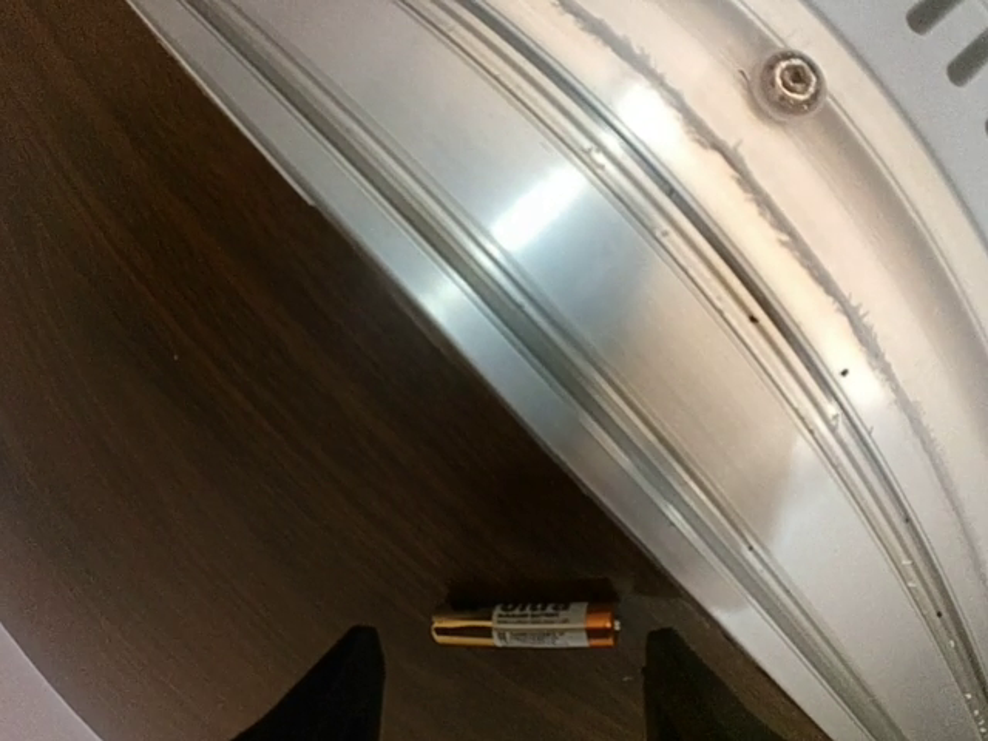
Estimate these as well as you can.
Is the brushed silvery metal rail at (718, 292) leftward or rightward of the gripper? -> Right, that's it.
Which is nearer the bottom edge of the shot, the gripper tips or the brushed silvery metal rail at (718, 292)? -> The gripper tips are closer to the bottom edge than the brushed silvery metal rail at (718, 292).
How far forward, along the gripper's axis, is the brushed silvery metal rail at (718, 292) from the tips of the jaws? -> Estimated 1.7 cm.
